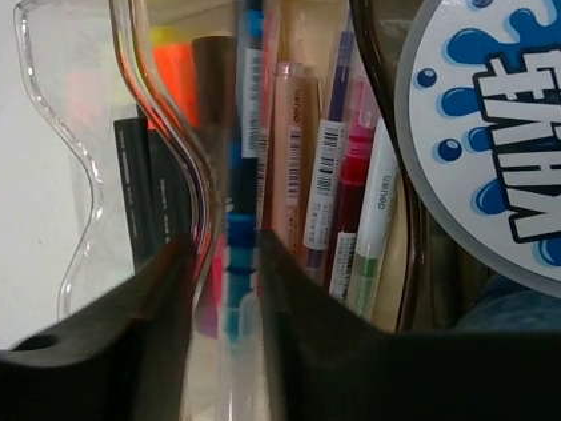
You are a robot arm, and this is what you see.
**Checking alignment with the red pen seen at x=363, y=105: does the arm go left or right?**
Right.

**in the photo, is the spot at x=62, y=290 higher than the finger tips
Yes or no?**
No.

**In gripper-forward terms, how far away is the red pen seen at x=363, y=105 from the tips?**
46 millimeters.

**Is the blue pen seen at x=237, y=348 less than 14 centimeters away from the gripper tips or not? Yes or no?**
Yes.

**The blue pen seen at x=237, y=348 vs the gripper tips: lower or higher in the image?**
Lower.

